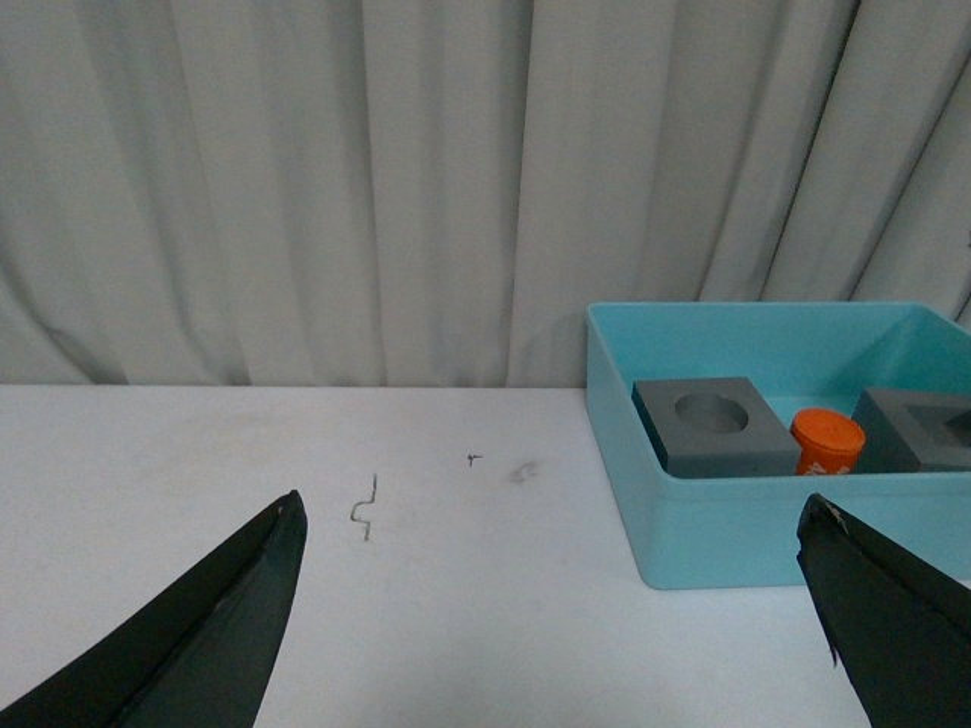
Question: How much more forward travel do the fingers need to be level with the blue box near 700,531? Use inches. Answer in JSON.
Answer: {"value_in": 7.3}

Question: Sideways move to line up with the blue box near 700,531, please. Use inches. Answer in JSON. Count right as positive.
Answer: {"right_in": 4.7}

